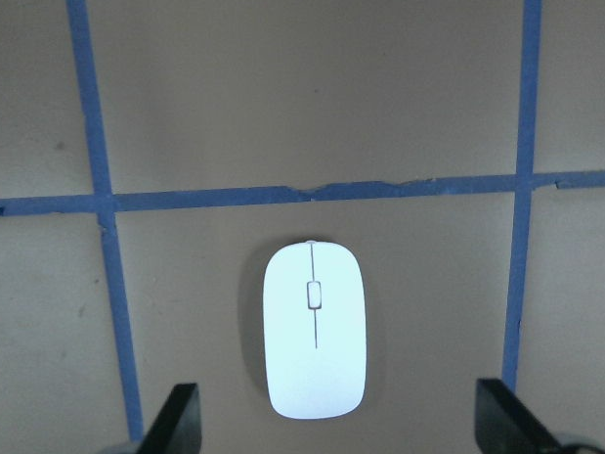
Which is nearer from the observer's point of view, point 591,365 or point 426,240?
point 426,240

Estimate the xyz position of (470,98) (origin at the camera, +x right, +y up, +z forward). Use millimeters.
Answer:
(92, 70, 248)

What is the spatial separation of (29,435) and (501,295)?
30.8cm

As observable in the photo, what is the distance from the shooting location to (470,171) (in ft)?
0.846

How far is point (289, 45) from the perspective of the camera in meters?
0.238

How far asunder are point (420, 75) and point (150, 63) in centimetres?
14.3

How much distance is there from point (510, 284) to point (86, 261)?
25.1cm

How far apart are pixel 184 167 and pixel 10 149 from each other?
0.305ft

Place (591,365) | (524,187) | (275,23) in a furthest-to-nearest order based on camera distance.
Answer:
1. (591,365)
2. (524,187)
3. (275,23)

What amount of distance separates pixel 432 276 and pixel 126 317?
0.602 feet

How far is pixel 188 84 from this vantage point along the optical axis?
24.0 cm

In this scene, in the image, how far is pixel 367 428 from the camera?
0.295 metres

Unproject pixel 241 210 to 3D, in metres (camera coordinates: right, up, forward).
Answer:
(-0.034, 0.009, 0.257)

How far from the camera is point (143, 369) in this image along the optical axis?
0.278 m

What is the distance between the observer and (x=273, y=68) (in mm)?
240

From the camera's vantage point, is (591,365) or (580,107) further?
(591,365)

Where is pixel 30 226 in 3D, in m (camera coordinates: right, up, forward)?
(-0.152, 0.000, 0.254)

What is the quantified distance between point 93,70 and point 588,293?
0.313 meters

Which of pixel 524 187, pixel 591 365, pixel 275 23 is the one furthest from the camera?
pixel 591 365

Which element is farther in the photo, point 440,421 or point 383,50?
point 440,421

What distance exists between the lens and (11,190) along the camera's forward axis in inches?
9.78

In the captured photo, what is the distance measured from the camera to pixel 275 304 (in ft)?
0.813

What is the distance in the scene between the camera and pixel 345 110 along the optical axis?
0.247m
